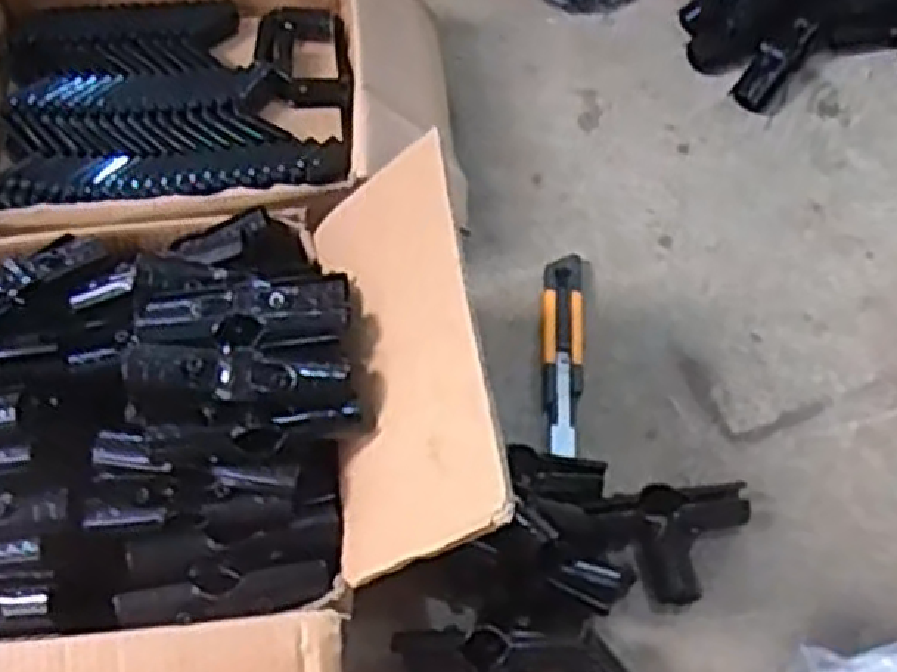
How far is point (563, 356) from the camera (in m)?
0.846
